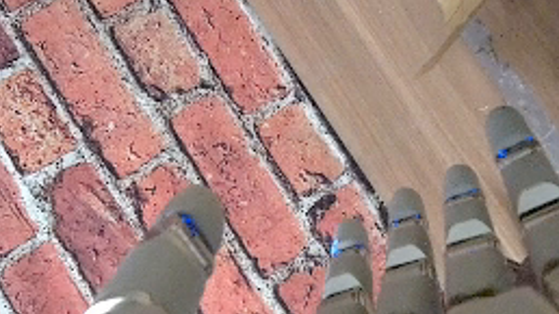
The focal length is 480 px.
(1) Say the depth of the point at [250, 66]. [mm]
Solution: Estimated at 511 millimeters.
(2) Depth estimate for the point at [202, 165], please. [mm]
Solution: Its depth is about 488 millimeters.
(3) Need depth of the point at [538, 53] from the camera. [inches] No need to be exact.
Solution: Roughly 8 inches from the viewpoint.
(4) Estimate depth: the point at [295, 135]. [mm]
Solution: Approximately 500 millimeters.
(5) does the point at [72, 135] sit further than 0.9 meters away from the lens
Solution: No
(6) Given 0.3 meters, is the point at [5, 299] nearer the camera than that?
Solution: No
